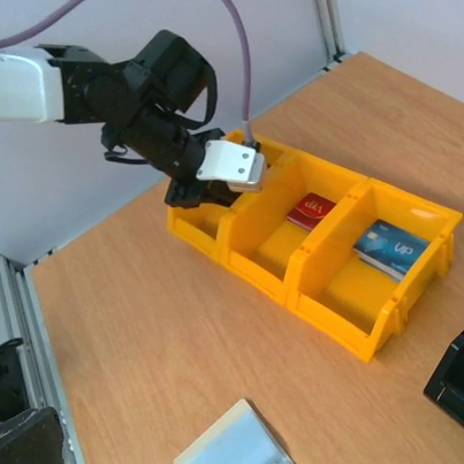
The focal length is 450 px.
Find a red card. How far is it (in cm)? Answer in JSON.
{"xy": [313, 206], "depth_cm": 62.6}
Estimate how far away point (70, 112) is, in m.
0.432
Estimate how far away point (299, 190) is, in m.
0.634
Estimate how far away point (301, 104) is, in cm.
78.8
